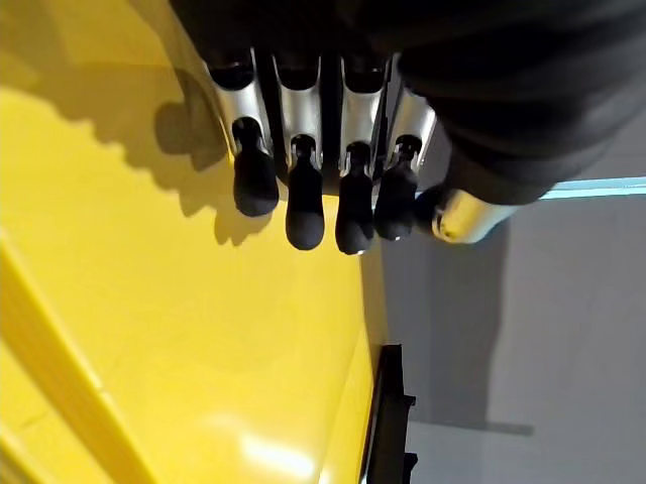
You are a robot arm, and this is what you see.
Is the spot at pixel (x=131, y=286) out past 0.04 meters from the camera?
a: No b: Yes
Answer: b: Yes
From where this photo was taken, how far away is the spot at pixel (x=82, y=394)?
a: 0.154 meters b: 0.094 meters
Answer: b: 0.094 meters
At what distance from the camera does the spot at pixel (x=37, y=381) appear?
a: 0.057 meters b: 0.084 meters
Answer: b: 0.084 meters
Give me the range from the camera to the spot at pixel (x=180, y=141).
a: 0.121 meters b: 0.465 meters c: 0.237 meters d: 0.062 meters
Answer: a: 0.121 meters
Quick sanity check: the spot at pixel (x=159, y=200) more than 0.2 meters out from the camera?
a: Yes b: No
Answer: b: No
Say the depth of the spot at pixel (x=79, y=358).
a: 0.199 meters b: 0.292 meters c: 0.093 meters d: 0.136 meters
Answer: c: 0.093 meters
distance from camera to the spot at pixel (x=99, y=297)?
a: 0.170 meters b: 0.098 meters c: 0.032 meters d: 0.056 meters
Answer: b: 0.098 meters
Work out how far the spot at pixel (x=79, y=358) is from the spot at pixel (x=159, y=200).
a: 0.181 meters b: 0.324 meters c: 0.101 meters d: 0.057 meters
Answer: d: 0.057 meters
